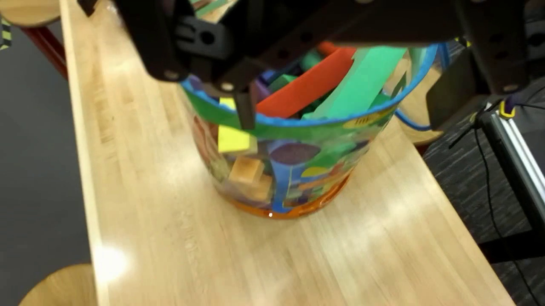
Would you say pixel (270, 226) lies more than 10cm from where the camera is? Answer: yes
